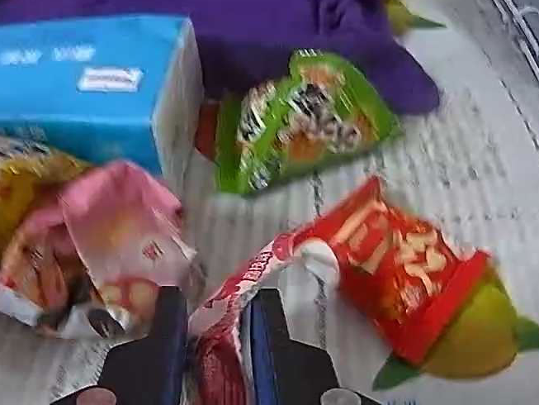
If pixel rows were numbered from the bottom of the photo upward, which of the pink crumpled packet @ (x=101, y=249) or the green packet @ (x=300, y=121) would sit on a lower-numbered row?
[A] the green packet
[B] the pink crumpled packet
[B]
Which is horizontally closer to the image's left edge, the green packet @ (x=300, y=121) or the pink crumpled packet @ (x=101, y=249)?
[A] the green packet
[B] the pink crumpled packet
[B]
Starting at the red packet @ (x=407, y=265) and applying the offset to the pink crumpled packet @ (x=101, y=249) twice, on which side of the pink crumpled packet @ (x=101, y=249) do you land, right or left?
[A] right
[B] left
[B]
